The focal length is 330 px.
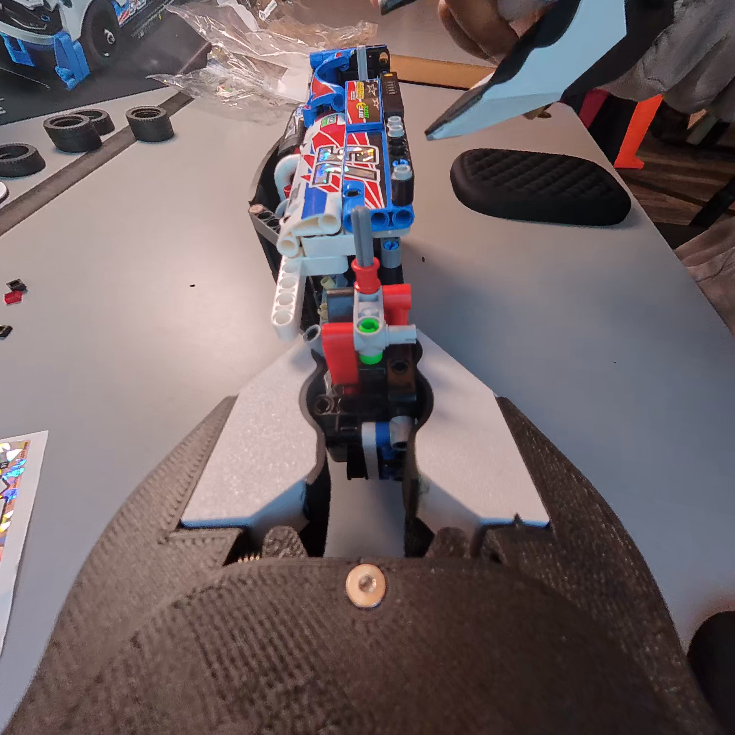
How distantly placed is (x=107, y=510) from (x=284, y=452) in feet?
0.442

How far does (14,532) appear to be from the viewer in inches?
5.72

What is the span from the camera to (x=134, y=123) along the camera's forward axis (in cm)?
36.1

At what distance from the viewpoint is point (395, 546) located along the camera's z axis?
15.3 centimetres

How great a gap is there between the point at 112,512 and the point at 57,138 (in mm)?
409

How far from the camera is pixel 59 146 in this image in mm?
344

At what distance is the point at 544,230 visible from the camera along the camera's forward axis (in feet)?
1.059

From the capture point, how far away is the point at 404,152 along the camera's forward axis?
0.117 metres

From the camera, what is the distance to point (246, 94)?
44.7cm

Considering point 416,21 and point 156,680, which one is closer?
point 156,680

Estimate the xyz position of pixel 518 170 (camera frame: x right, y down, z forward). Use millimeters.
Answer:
(165, -215, 353)

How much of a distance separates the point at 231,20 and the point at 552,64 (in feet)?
1.806

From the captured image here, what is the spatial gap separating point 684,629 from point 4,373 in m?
0.366

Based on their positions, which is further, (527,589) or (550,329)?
(550,329)

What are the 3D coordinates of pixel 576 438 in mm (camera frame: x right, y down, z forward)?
(122, 42, 191)

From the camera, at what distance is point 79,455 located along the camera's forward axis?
0.167m

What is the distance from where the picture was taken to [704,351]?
0.785 feet

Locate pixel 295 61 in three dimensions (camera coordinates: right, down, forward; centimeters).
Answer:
(-9.2, -39.1, 41.3)

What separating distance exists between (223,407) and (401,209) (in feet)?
0.262

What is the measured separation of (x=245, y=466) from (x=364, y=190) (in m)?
0.093

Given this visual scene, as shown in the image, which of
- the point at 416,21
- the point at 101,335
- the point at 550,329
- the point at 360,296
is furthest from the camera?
the point at 416,21

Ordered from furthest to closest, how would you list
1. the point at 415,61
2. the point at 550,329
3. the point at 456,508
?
the point at 415,61 > the point at 550,329 > the point at 456,508

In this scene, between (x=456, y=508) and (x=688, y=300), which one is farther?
(x=688, y=300)
